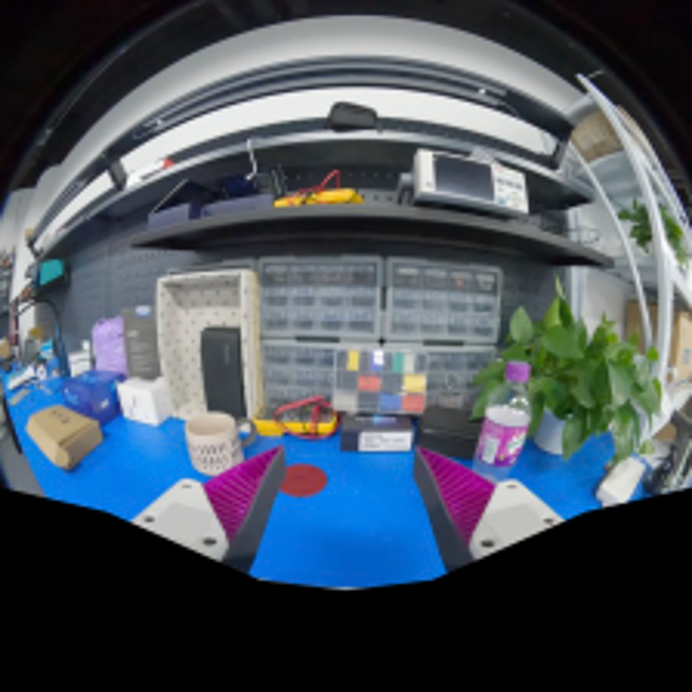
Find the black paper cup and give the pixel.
No black paper cup in this image

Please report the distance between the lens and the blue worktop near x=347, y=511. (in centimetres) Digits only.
34.0

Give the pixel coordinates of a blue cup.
Not in frame

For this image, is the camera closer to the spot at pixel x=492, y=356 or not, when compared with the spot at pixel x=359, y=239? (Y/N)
Y

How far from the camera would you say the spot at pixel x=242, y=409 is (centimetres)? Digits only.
54.8

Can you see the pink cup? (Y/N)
Y

